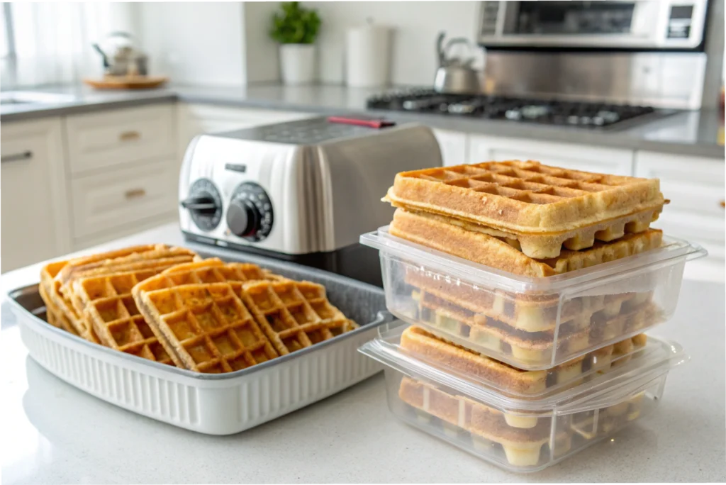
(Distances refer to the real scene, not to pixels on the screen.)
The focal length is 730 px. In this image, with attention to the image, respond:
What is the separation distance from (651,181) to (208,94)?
2.61 m

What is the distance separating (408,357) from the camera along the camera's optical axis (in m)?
0.73

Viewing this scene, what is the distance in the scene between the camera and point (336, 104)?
2.78 metres

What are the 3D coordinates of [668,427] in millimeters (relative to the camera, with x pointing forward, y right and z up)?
(770, 320, -194)

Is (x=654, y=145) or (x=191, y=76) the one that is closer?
(x=654, y=145)

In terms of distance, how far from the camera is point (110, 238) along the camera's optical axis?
2.93 m

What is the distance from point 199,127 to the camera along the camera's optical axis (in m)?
3.11

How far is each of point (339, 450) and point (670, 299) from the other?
1.19 feet

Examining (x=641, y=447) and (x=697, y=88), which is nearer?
(x=641, y=447)

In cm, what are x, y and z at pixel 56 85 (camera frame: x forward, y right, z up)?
(345, -144, 74)

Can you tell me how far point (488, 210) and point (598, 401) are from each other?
0.69 feet

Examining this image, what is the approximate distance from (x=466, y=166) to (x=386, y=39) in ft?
9.02

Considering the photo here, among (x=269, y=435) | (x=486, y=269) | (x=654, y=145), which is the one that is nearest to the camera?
(x=486, y=269)

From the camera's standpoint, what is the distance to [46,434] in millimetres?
723

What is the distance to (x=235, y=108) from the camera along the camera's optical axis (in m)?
2.97

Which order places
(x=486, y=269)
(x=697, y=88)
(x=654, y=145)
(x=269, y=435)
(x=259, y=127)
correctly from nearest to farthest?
1. (x=486, y=269)
2. (x=269, y=435)
3. (x=259, y=127)
4. (x=654, y=145)
5. (x=697, y=88)

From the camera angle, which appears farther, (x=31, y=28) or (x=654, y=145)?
(x=31, y=28)

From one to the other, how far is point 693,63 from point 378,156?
194 cm

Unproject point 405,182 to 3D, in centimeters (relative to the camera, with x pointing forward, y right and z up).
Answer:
(71, 4, 6)

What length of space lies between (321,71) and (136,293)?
10.1ft

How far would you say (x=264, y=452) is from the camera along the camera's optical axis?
0.71m

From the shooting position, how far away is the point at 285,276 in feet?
3.41

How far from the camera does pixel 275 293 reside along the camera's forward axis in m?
0.90
